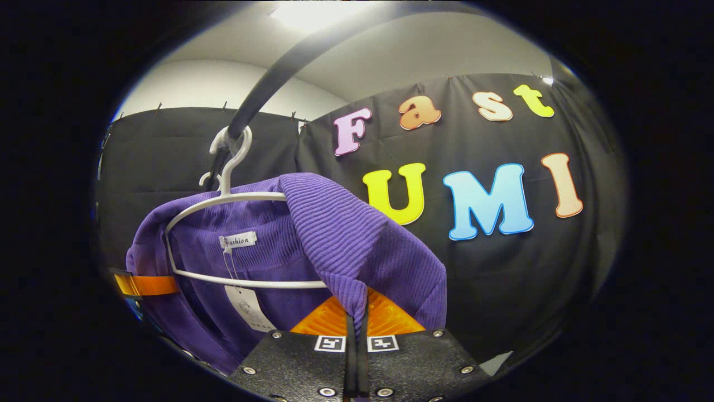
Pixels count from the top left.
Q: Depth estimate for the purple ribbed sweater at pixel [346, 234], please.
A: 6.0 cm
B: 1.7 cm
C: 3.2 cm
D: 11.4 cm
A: D
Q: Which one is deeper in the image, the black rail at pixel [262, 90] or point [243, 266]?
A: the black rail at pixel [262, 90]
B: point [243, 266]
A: B
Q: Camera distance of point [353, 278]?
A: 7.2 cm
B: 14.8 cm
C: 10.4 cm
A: C
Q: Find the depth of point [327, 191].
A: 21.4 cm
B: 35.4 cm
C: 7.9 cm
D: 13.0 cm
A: D
